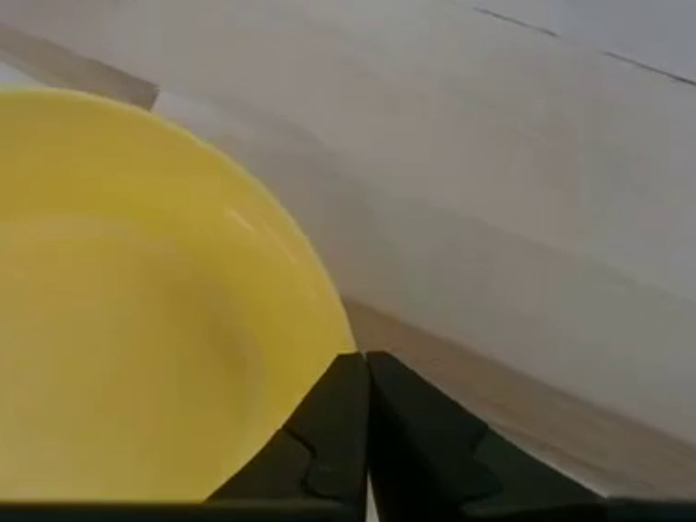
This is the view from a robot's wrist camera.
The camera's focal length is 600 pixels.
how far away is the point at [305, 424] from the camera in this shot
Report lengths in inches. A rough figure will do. It's about 3in away.
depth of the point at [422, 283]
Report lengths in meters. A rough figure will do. The point at [422, 283] sits about 0.15m away.
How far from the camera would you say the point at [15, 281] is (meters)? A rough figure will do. The depth is 0.13m.
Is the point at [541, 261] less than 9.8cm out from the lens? no
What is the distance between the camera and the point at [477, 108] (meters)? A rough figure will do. It's 0.15m away.
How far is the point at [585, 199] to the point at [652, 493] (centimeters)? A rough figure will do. Looks like 6cm.
